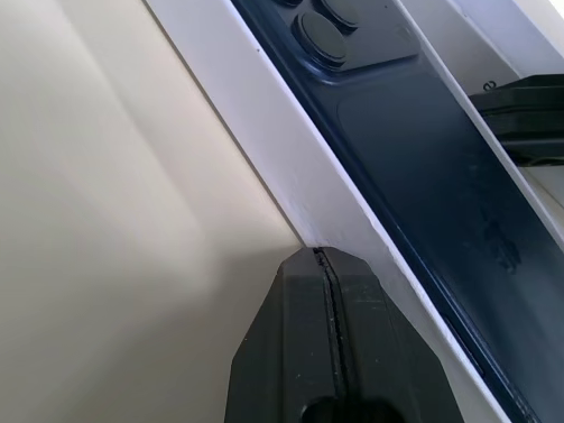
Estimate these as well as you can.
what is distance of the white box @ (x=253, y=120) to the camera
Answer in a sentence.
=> The estimated depth of the white box @ (x=253, y=120) from the camera is 10.5 centimeters.
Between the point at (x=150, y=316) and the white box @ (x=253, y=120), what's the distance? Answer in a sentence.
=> The real-world distance between the point at (x=150, y=316) and the white box @ (x=253, y=120) is approximately 5.0 centimeters.
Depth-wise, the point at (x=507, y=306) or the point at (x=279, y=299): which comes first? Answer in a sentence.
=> In this photo, of the point at (x=507, y=306) and the point at (x=279, y=299), the one closer to the camera is the point at (x=279, y=299).
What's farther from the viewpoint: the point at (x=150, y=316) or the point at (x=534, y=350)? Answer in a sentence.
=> Of the point at (x=150, y=316) and the point at (x=534, y=350), the more remote from the camera is the point at (x=534, y=350).
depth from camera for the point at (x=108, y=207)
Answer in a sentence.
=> The photo places the point at (x=108, y=207) at a depth of 8.6 centimeters.
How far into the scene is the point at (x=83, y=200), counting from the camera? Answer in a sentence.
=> From the viewpoint of this photo, the point at (x=83, y=200) is 8.4 centimeters away.
